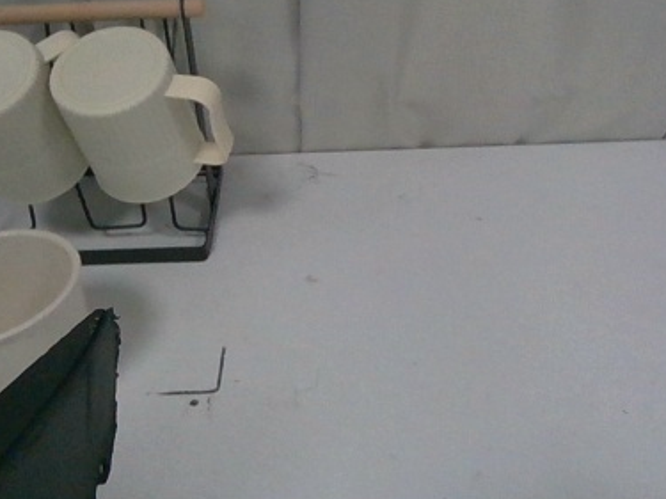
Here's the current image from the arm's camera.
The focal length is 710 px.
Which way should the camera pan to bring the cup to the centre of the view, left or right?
left
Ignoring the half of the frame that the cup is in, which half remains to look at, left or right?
right
